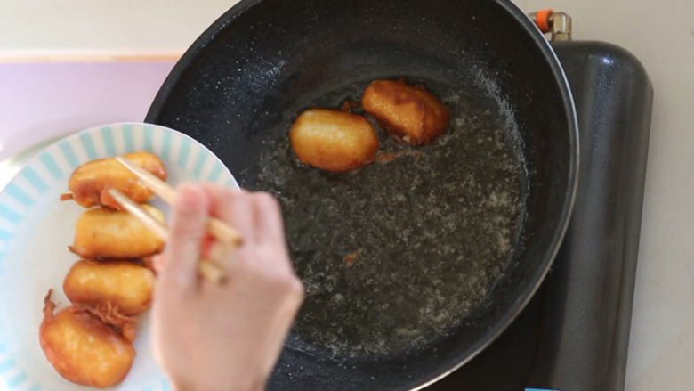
Teleop here, how wide is the golden brown fried snack seen at (112, 178) so I can set the jaws (inches)? Digits only.
1.6
how long is the thing, the golden brown fried snack seen at (112, 178)
(Unit: inches) Digits only.
3.4
Kindly provide the distance between the golden brown fried snack seen at (112, 178) and the wooden chopstick seen at (172, 198). (Unit: inches) Digits only.
6.6
How far is the golden brown fried snack seen at (112, 178) from where the picture was taken (inches)? Digits only.
24.6
At what distance from the camera does the wooden chopstick seen at (172, 198) appear (inches)? Digits only.
18.7
